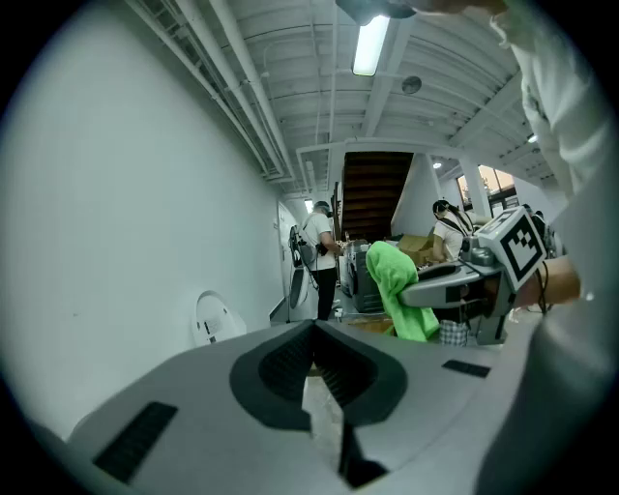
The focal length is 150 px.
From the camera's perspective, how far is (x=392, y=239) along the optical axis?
249.0 cm

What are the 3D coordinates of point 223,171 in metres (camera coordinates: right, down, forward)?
(-0.802, -0.733, 1.167)

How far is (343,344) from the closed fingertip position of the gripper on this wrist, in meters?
0.04

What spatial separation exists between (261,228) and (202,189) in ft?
3.66

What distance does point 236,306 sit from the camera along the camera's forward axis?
1223 mm

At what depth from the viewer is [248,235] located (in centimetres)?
160.7

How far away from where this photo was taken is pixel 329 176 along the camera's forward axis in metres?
2.58

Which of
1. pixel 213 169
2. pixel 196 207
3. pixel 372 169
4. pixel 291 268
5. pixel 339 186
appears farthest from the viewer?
pixel 291 268

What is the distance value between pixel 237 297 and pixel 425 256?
216.7 centimetres

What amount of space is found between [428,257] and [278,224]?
2.50 m

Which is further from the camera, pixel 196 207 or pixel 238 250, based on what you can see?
pixel 238 250

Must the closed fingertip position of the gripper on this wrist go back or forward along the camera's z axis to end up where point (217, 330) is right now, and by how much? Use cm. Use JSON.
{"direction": "forward", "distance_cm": 68.6}

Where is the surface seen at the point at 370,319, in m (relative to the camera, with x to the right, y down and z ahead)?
(0.760, 0.869, 1.622)

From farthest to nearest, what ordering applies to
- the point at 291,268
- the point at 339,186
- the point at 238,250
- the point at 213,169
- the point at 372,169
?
the point at 291,268 > the point at 339,186 > the point at 372,169 > the point at 238,250 > the point at 213,169

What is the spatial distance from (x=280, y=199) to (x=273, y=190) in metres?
0.42

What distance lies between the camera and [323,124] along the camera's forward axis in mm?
1561

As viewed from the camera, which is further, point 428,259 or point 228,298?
point 428,259

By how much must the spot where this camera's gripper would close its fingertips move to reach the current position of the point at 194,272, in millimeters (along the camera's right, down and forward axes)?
(-754, 97, 697)

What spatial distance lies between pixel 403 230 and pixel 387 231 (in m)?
0.58

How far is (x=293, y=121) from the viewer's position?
1.50 meters

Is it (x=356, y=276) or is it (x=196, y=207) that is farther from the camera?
(x=356, y=276)

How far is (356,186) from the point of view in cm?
243.9

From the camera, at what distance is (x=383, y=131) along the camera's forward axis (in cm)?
162.8

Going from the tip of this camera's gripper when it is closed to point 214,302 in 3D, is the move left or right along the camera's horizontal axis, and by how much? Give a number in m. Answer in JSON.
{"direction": "left", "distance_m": 0.657}

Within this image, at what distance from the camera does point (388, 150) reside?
1759 mm

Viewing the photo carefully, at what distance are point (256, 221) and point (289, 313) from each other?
144.2 cm

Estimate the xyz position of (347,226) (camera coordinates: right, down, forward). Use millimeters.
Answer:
(904, -530, 3347)
